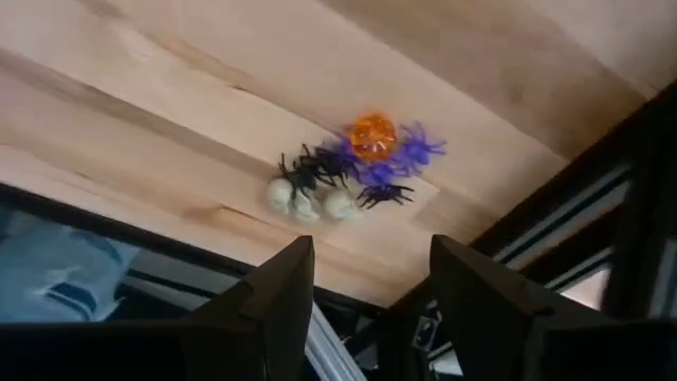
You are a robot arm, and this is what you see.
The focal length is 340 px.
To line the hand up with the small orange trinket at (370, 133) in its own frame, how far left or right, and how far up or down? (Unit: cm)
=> Right: 0.2 cm, then up: 2.2 cm
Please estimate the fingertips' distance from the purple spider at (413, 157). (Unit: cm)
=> About 8.5 cm
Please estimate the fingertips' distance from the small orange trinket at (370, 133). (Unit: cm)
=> About 7.7 cm
